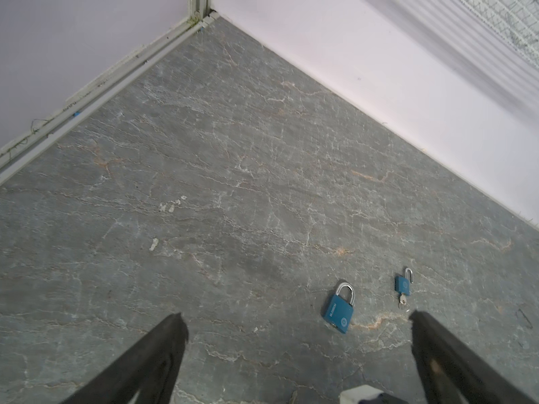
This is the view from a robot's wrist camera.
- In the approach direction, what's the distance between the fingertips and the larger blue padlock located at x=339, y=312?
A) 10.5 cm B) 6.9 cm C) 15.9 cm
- C
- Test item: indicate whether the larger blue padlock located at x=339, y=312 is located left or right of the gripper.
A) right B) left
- A
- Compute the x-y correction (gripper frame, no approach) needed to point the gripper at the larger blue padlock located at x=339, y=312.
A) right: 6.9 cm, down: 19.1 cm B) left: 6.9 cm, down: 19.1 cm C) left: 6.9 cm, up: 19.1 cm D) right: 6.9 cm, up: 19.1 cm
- A
